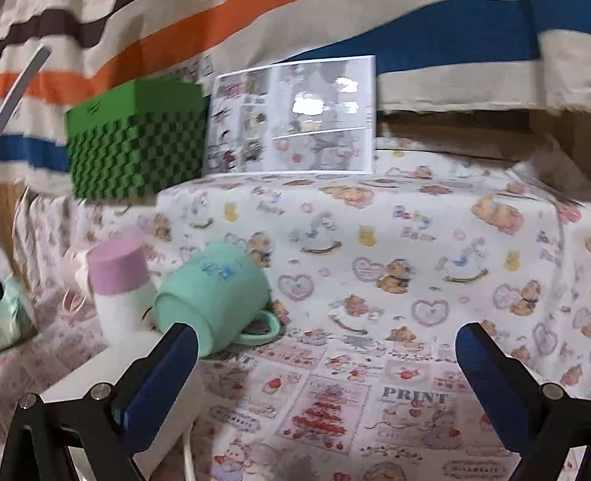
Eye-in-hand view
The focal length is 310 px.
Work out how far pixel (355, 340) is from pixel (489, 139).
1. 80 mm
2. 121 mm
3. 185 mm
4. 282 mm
4
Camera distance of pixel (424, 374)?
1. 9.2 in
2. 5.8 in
1
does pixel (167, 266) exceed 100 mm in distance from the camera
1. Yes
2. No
1
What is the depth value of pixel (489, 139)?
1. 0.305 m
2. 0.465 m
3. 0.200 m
1
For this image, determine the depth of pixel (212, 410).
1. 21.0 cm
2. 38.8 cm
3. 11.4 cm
1
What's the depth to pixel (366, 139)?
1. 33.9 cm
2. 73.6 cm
1
